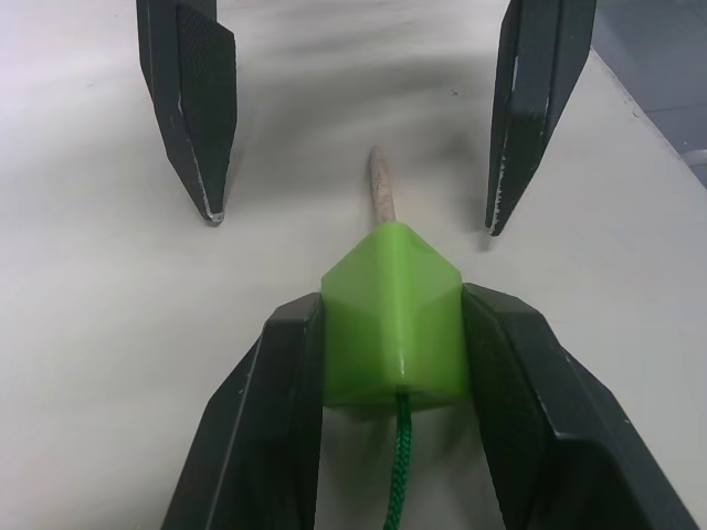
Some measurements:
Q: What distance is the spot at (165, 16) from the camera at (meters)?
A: Roughly 0.095 meters from the viewpoint.
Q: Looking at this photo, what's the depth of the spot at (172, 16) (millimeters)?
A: Maybe 95 millimeters.
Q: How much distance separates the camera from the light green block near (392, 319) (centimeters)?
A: Roughly 7.8 centimeters.
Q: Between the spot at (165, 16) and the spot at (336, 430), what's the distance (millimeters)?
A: Just about 97 millimeters.
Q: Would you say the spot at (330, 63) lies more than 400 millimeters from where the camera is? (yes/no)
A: No.
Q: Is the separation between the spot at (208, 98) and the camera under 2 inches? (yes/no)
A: No.
